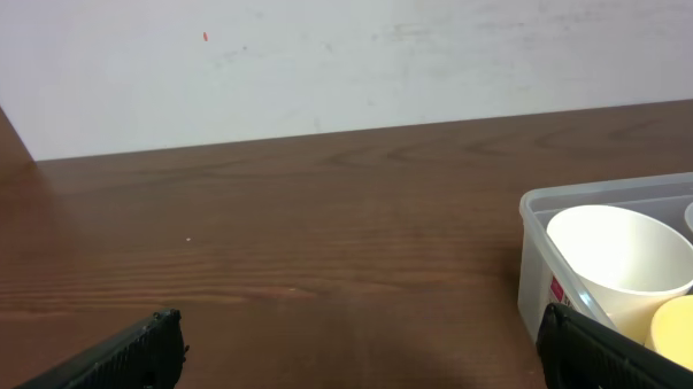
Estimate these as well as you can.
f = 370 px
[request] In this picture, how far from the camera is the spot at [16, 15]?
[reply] The spot at [16, 15] appears at a camera distance of 51.7cm.
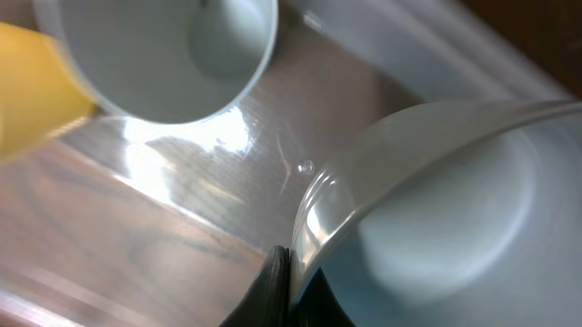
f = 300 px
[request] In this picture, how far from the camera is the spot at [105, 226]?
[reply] The spot at [105, 226] appears at a camera distance of 22.4cm.
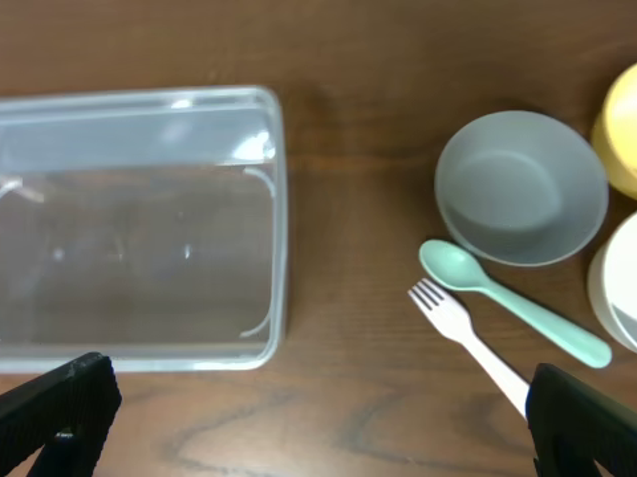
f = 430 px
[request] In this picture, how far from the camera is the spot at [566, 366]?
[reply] The spot at [566, 366] appears at a camera distance of 32.4cm.
